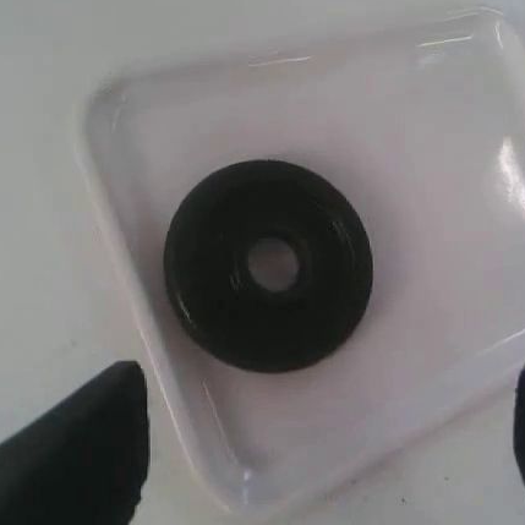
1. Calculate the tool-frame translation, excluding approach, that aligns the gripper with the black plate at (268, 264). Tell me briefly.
It's 0.028 metres to the left and 0.038 metres down.
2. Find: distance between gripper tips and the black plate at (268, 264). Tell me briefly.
Something like 0.171 metres.
